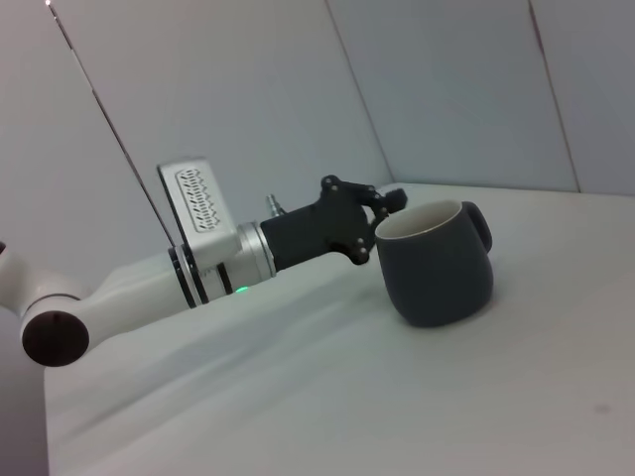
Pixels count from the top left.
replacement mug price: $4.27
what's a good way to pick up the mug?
grip it gently by the handle

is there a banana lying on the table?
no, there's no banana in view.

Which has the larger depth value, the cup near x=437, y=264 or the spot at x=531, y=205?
spot at x=531, y=205

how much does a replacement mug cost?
it's $4.27

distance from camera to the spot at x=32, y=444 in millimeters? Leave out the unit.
838

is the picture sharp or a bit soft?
soft

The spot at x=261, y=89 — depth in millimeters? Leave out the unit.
898

